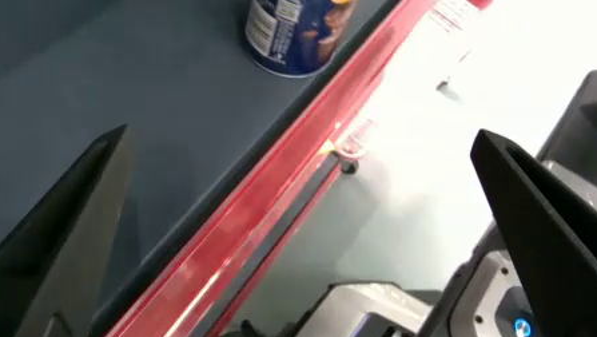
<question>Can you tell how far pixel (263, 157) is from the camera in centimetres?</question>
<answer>approximately 26.3 cm</answer>
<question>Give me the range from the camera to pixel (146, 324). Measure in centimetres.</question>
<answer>approximately 21.7 cm</answer>
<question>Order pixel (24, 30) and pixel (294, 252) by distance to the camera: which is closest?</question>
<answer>pixel (24, 30)</answer>
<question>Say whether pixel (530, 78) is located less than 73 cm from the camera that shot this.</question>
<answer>no</answer>
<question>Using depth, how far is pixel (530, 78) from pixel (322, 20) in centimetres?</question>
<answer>approximately 182.6 cm</answer>
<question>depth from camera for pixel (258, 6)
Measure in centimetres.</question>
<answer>approximately 25.4 cm</answer>
